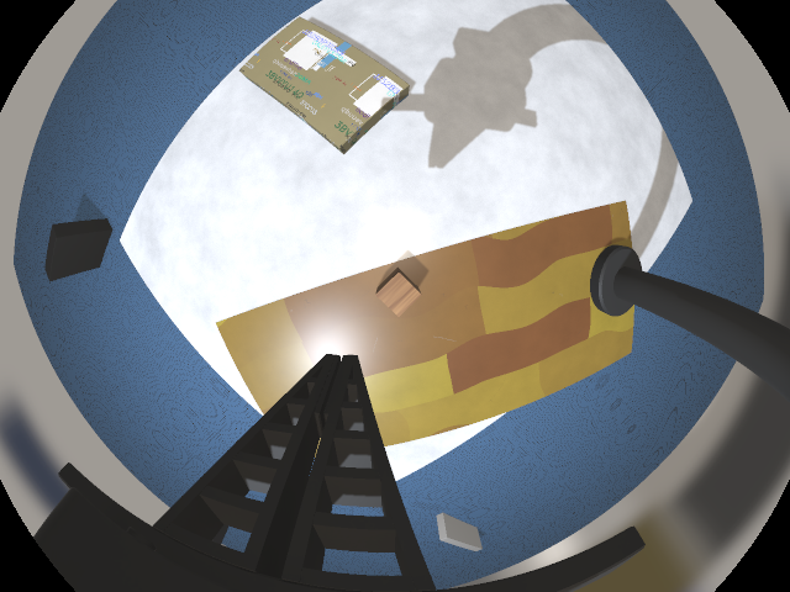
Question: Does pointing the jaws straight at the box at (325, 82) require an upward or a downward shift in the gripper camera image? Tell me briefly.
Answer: I'd say up.

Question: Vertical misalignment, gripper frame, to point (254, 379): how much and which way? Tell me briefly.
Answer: Move 12.8 cm down.

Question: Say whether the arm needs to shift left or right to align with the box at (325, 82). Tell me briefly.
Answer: Left, as far as I can tell.

